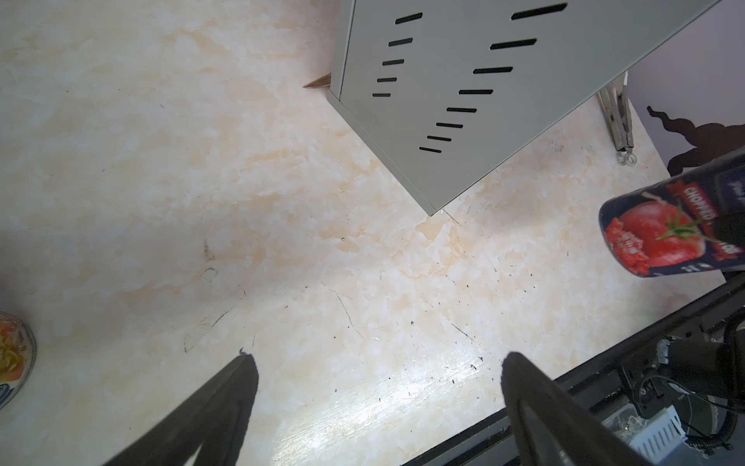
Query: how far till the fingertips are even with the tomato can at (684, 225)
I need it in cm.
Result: 12 cm along the approach axis.
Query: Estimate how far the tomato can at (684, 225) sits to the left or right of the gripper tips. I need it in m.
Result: It comes to 0.24 m to the right.
